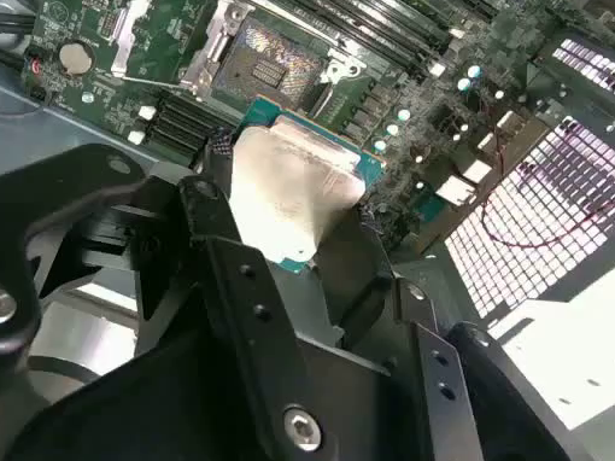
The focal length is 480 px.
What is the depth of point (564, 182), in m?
0.27
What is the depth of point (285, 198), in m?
0.15
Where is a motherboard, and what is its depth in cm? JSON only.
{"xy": [396, 41], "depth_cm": 29.6}
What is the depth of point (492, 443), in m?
0.09
